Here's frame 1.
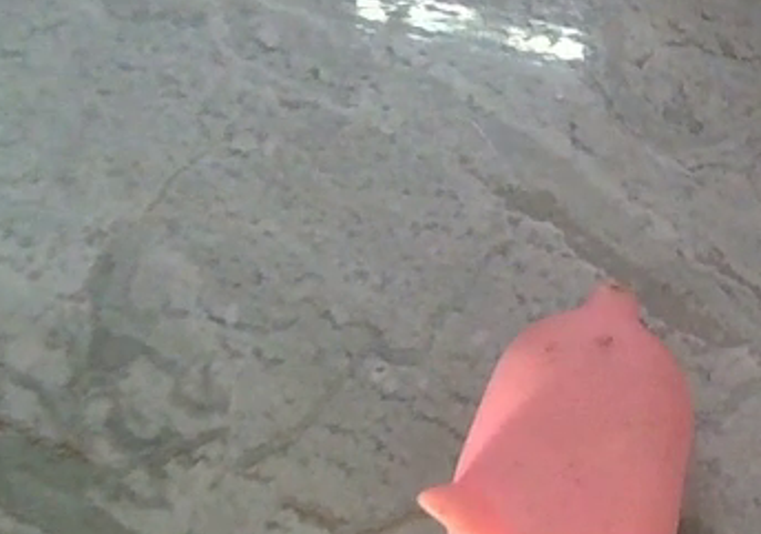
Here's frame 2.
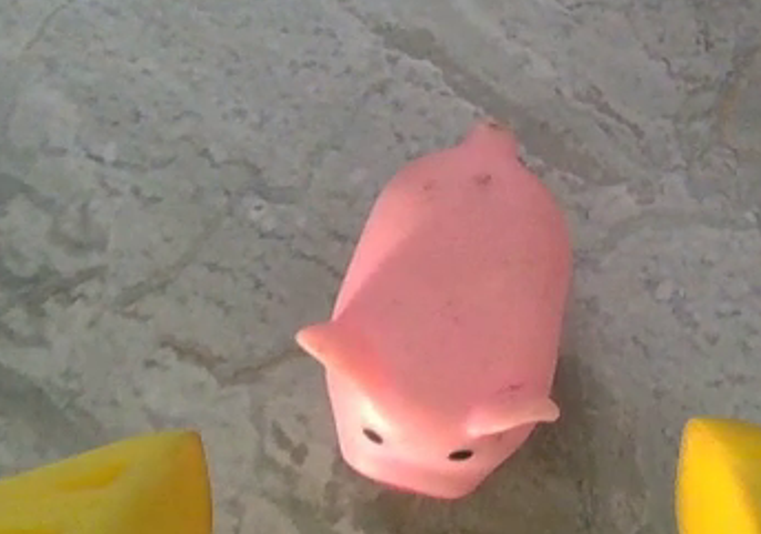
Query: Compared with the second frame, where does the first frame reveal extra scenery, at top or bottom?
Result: Top
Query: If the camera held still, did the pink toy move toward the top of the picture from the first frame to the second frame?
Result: Yes
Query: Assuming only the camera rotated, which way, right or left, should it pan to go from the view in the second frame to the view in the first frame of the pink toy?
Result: Left
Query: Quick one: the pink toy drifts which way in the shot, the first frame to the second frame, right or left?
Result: Left
